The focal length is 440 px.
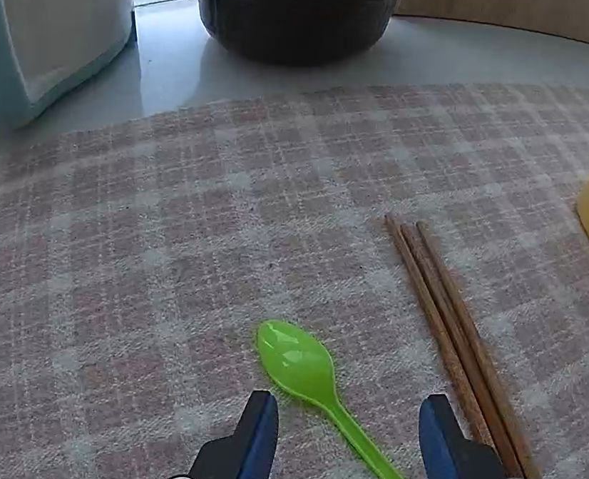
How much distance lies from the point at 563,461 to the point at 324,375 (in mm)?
118

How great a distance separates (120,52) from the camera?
1.022 feet

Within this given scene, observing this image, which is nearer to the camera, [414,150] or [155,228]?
[155,228]

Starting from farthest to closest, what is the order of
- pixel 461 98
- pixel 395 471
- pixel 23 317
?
pixel 461 98 > pixel 23 317 > pixel 395 471

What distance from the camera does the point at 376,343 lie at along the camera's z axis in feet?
0.598

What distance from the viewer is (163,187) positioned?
22.5cm

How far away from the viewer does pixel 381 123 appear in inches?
10.74

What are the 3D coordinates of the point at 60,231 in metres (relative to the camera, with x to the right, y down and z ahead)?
(-0.121, -0.007, 0.203)

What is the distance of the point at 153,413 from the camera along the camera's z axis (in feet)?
0.512

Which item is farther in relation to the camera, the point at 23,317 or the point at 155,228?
the point at 155,228

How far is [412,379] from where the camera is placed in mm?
173

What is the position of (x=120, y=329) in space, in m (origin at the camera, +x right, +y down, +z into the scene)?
(-0.075, 0.036, 0.176)

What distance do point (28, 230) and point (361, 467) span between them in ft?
0.650

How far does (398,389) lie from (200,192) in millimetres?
137

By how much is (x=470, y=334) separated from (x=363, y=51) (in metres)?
0.241

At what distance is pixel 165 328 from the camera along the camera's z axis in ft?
0.585

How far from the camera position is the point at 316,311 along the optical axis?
0.620 ft
